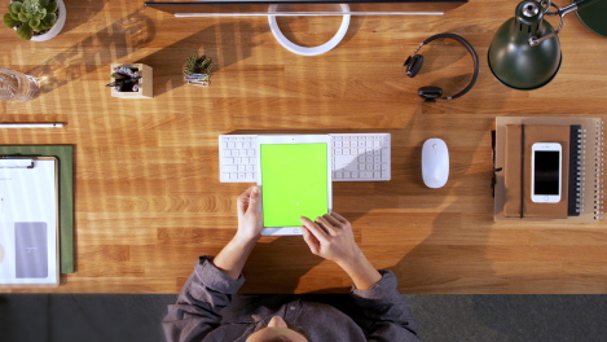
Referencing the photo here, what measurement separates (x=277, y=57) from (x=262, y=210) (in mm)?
468

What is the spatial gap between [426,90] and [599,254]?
761 mm

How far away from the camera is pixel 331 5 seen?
1.04m

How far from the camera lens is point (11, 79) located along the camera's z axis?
1.31m

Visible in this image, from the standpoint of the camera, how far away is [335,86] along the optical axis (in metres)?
1.31

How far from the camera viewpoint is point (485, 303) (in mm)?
1898

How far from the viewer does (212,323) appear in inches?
50.9

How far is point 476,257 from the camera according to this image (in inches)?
52.9

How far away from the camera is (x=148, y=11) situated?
1.31 meters

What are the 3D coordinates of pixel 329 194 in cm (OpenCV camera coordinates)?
(7, 7, 123)

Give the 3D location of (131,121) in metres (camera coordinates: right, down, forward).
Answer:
(-0.53, -0.16, 1.34)

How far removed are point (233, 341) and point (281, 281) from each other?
8.8 inches

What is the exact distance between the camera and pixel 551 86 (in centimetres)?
128

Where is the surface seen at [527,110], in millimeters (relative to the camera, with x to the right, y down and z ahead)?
(691, -186, 1295)

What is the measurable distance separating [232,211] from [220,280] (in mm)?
212

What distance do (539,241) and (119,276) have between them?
1.32 meters

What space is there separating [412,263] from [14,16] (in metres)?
1.38

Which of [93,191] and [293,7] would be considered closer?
[293,7]

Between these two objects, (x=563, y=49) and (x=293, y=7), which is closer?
(x=293, y=7)

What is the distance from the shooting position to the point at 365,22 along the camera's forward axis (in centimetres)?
128
